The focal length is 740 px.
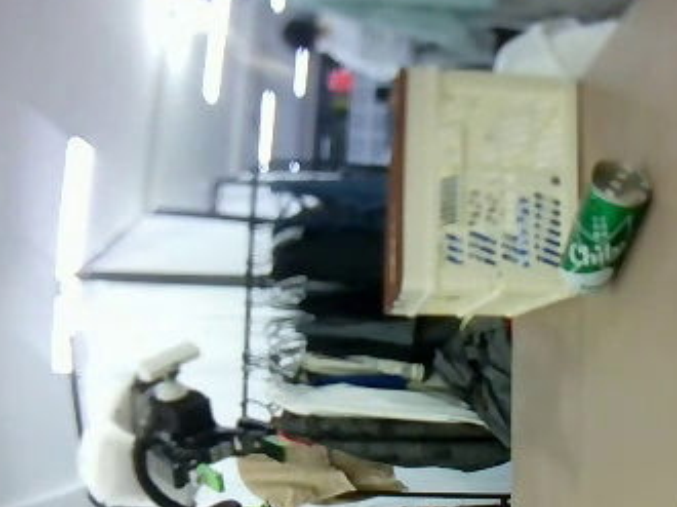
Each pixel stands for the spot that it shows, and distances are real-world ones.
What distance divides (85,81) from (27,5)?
561mm

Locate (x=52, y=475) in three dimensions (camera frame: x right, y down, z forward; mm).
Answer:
(-1212, 894, 2881)

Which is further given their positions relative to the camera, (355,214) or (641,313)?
(355,214)

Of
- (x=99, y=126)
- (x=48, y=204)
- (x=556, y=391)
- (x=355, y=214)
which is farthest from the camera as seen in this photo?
(x=99, y=126)

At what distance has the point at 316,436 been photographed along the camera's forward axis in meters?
2.066

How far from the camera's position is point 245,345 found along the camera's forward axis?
96.09 inches

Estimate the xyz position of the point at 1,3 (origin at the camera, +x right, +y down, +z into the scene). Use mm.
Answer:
(-1365, -980, 2678)

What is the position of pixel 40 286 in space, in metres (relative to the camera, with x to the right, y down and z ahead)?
(-1.263, 0.128, 2.996)

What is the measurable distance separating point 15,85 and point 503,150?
2.601 meters

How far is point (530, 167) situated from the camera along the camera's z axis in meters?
0.802

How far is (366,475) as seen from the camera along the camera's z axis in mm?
2141

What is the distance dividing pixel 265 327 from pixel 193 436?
1.401m

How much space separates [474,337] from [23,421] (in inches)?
73.83

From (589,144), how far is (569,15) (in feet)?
4.076

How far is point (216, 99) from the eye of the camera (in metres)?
4.937

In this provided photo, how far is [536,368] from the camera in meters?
1.005

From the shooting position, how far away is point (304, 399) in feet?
6.738

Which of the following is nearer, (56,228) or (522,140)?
(522,140)

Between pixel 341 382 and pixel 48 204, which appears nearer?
pixel 341 382

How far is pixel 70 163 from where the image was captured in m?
3.263

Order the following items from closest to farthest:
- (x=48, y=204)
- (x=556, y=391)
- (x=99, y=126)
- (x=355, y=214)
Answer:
(x=556, y=391) → (x=355, y=214) → (x=48, y=204) → (x=99, y=126)

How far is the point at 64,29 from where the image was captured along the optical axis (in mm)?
3151

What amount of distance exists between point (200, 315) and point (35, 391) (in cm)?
96.5
